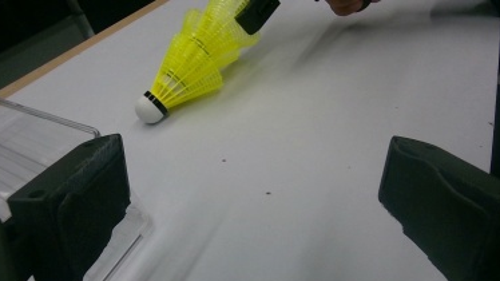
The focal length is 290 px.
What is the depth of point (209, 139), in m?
0.25
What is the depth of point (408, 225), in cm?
8.2
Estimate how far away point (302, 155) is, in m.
0.22
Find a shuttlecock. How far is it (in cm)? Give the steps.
Position in the image: (207, 44)
Edges: (171, 41), (223, 82)
Span in pixels = √((223 − 171)² + (82 − 41)²) = 66 px
Real span ≈ 6.0 cm
Depth = focal length × real span ÷ span in pixels = 290 × 6.0 ÷ 66 = 26.4 cm
